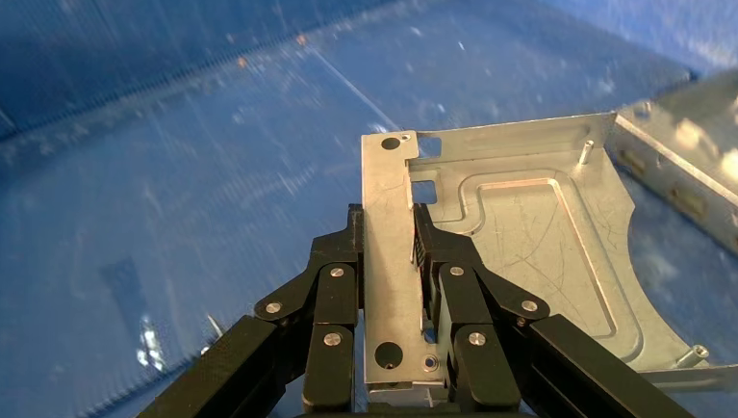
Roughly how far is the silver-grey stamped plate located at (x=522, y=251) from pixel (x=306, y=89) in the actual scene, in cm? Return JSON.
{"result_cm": 19.7}

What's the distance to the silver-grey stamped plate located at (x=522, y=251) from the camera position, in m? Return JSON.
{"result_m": 0.187}

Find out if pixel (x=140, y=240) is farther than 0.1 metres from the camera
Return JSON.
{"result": true}

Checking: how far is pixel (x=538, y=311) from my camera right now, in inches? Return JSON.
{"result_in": 4.2}

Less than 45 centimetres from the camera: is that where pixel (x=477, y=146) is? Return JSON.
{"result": true}

